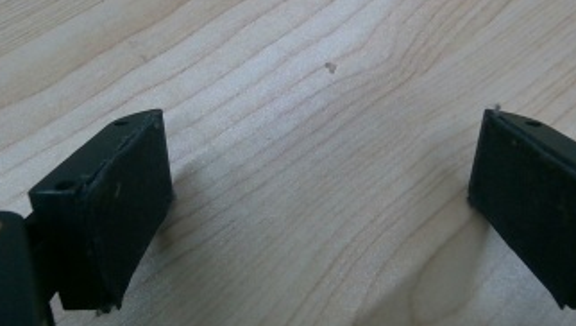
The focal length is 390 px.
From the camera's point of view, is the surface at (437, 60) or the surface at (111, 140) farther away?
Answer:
Probably the surface at (437, 60).
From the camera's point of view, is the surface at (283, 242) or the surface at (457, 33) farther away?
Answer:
Probably the surface at (457, 33).
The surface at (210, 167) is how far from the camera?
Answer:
11.1 cm from the camera.
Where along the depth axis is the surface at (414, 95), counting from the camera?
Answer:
Roughly 11.8 cm.
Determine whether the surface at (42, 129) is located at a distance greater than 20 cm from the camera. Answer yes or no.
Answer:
no
